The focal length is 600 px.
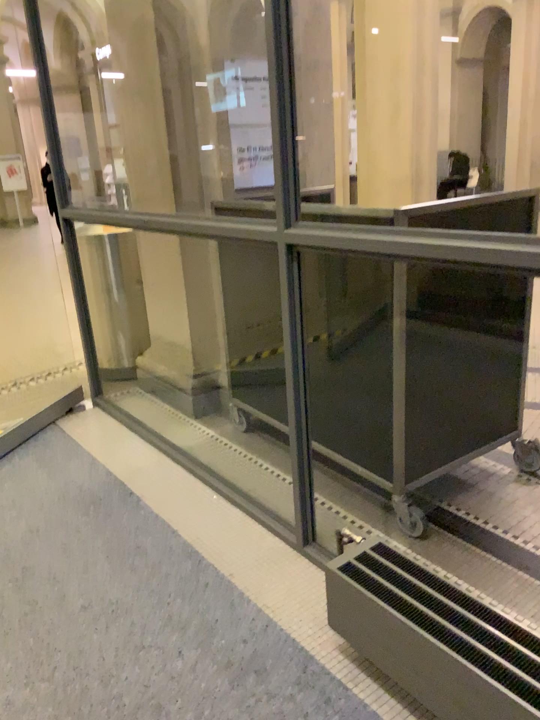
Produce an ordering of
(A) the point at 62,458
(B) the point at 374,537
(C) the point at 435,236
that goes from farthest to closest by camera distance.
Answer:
1. (A) the point at 62,458
2. (B) the point at 374,537
3. (C) the point at 435,236

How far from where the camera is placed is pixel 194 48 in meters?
2.95

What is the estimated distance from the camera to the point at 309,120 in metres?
3.66

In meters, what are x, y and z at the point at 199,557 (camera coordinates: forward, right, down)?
(2.14, -0.25, 0.74)

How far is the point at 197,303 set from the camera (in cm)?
334

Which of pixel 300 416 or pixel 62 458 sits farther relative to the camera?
pixel 62 458

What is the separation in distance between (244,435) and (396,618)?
5.61 ft

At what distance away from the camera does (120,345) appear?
3.94 metres

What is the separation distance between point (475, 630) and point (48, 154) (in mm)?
3030

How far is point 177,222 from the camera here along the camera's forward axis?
285 cm

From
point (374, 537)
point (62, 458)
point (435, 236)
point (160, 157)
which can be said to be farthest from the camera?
point (160, 157)

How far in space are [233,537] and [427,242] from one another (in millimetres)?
1387

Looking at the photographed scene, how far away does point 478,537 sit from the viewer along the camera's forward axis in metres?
2.16

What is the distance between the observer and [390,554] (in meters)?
1.64

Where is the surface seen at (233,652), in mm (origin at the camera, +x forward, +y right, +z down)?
(1710, -101, 862)

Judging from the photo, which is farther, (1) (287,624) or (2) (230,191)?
(2) (230,191)

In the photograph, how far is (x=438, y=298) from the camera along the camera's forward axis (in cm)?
209

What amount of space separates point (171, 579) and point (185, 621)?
21cm

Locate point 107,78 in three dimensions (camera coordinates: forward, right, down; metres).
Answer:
(3.04, -0.83, -1.39)

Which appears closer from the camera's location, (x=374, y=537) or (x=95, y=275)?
(x=374, y=537)

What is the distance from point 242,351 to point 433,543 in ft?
4.11

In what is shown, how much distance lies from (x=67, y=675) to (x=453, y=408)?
1.59m

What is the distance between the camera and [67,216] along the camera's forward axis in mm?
3312
